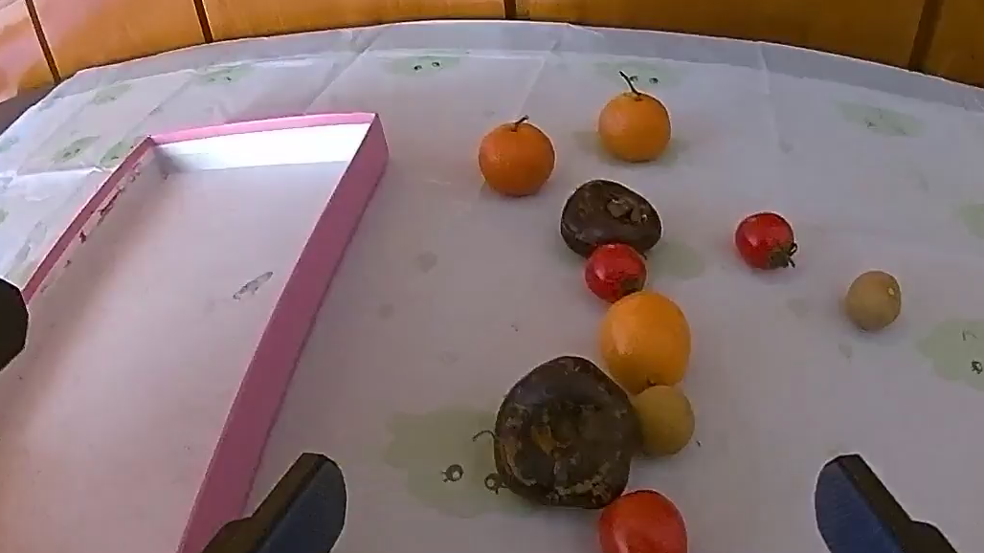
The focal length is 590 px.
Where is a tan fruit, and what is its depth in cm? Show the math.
Location: (663, 409)
Edge pixels: (658, 385), (673, 453)
Size in pixels = √((673 - 658)² + (453 - 385)²) = 70 px
Actual size ≈ 2.5 cm
Depth = focal length · actual size / size in pixels = 590 · 2.5 / 70 = 21.1 cm
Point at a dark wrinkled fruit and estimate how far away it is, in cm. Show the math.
Location: (568, 427)
Edge pixels: (540, 503), (595, 365)
Size in pixels = √((595 - 540)² + (503 - 365)²) = 149 px
Actual size ≈ 4.8 cm
Depth = focal length · actual size / size in pixels = 590 · 4.8 / 149 = 19.0 cm
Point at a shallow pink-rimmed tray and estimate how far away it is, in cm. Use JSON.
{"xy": [104, 456], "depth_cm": 18.6}
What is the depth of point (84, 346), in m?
0.227
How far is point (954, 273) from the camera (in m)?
0.272
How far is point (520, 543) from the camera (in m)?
0.181
